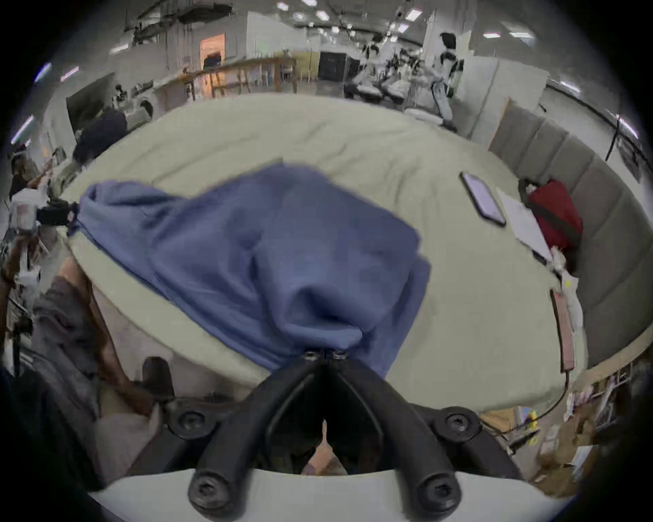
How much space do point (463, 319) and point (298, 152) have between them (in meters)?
0.349

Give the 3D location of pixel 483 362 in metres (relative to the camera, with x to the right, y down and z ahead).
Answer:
(0.159, 0.103, 0.135)

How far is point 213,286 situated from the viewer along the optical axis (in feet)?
0.466

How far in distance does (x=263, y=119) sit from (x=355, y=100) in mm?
3429

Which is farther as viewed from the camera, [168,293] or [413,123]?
[413,123]

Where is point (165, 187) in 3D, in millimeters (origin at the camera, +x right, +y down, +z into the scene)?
(-260, -120, 225)

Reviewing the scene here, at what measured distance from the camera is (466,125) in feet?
6.814

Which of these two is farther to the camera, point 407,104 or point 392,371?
point 407,104

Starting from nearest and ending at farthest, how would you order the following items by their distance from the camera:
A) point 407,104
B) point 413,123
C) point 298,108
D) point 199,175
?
point 199,175, point 298,108, point 413,123, point 407,104

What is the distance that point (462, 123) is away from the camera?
7.069ft

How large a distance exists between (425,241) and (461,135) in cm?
363.8

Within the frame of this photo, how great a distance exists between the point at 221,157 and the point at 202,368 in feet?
1.077

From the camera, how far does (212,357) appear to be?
0.416 ft

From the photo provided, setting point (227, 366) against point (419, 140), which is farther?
point (419, 140)

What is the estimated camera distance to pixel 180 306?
0.457 ft

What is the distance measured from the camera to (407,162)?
0.335 m

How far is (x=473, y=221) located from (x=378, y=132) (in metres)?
0.345

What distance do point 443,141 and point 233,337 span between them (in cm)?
78.6

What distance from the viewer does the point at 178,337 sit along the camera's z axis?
0.128 m

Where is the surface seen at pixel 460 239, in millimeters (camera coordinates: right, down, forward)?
(187, -31, 228)

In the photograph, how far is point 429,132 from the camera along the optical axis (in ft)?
1.861

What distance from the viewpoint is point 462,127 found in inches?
85.90

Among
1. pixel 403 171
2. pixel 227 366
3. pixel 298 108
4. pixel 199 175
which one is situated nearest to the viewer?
pixel 227 366
